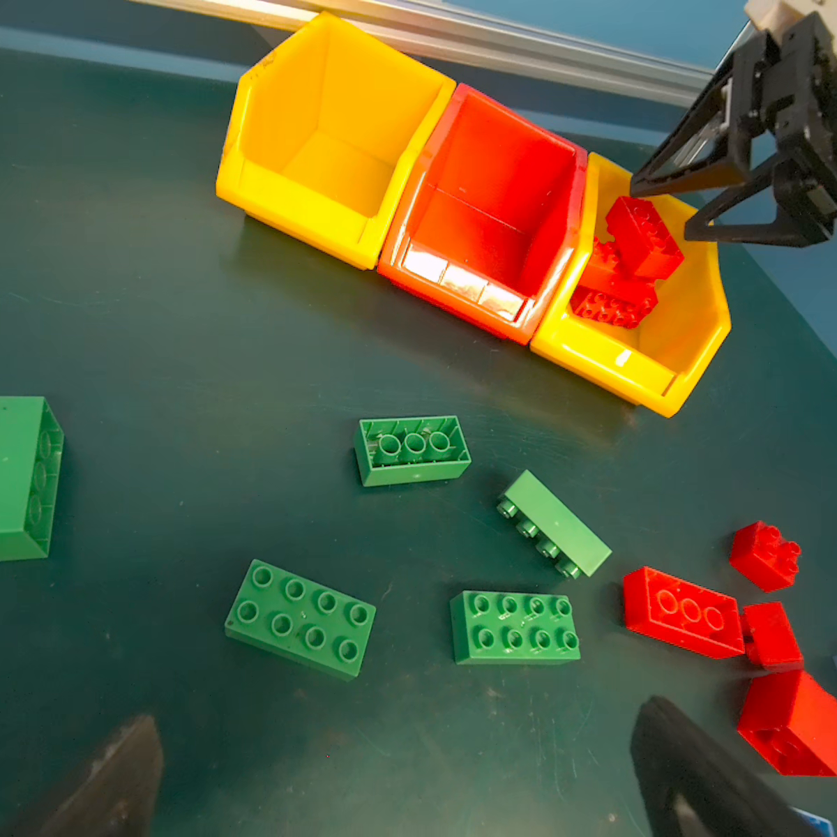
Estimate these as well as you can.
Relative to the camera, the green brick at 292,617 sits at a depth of 216 millimetres.
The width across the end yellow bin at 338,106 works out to 117 millimetres.
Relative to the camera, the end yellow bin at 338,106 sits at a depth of 401 millimetres.
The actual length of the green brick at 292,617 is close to 63 millimetres.
